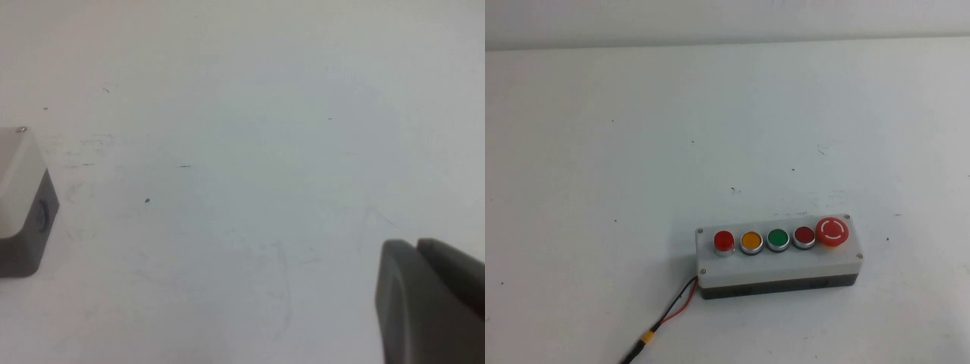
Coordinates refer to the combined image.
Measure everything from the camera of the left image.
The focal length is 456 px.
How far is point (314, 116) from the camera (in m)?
0.41
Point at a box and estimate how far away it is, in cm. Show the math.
Location: (22, 200)
Edges: (29, 129), (29, 275)
Apparent size = 275 - 129 = 146 px
Actual size: about 9.0 cm
Distance = focal length * actual size / apparent size = 456 * 9.0 / 146 = 28.1 cm
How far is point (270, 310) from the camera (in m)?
0.26
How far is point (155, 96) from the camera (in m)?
0.45
